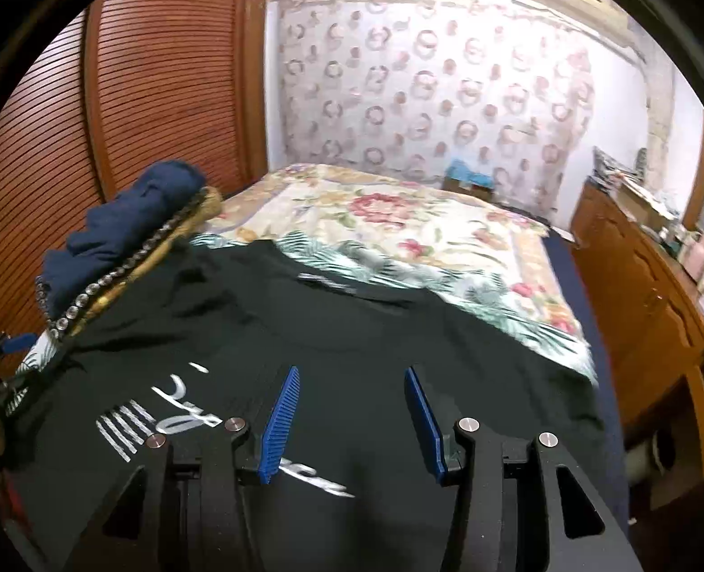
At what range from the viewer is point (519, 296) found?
2.088 ft

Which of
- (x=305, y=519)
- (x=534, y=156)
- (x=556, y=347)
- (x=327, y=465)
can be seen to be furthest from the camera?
(x=534, y=156)

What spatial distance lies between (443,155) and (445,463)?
1.896m

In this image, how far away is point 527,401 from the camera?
0.171 m

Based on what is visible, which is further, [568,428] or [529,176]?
[529,176]

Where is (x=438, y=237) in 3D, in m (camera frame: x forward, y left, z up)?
(0.837, -0.271, 0.154)

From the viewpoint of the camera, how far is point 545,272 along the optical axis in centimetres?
74.4

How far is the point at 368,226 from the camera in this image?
0.859m

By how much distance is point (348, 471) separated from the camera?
0.461 ft

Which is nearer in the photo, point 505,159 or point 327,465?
point 327,465

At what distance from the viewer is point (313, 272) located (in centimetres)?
28.7

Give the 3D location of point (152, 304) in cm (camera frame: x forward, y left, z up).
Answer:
(21.4, 18.9, -1.5)

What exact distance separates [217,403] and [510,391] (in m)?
0.217

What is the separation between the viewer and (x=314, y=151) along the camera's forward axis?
1.893 metres

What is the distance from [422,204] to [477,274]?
0.454 meters

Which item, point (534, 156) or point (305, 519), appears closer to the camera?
point (305, 519)

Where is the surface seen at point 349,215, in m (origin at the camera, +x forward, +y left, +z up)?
(0.911, 0.009, 0.234)

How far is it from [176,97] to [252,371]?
1.001m

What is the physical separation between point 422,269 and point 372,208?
402 millimetres

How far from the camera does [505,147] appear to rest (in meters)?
1.430

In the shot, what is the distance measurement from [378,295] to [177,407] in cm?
19.8

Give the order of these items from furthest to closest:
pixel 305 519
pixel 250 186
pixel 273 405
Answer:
1. pixel 250 186
2. pixel 305 519
3. pixel 273 405

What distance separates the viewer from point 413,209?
0.987m
